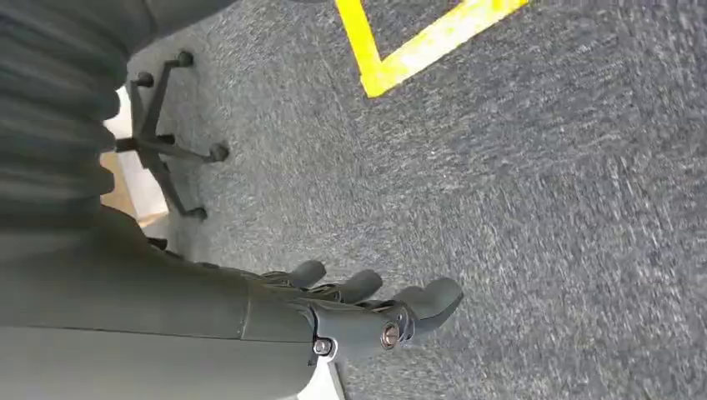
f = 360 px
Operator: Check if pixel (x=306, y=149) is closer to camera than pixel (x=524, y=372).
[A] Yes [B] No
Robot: B
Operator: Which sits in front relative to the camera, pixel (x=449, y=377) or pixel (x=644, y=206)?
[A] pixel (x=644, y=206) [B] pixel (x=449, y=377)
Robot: A
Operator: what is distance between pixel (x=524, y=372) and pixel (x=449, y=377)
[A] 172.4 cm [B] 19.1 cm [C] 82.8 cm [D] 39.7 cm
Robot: B
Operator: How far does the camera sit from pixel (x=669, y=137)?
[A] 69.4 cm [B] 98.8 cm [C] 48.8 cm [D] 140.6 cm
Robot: C
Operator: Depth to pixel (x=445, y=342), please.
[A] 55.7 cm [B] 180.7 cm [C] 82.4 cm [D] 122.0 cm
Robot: C
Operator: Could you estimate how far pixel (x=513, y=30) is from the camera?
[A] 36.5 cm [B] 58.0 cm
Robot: B
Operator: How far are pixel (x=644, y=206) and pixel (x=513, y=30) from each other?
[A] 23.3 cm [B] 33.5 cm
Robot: B
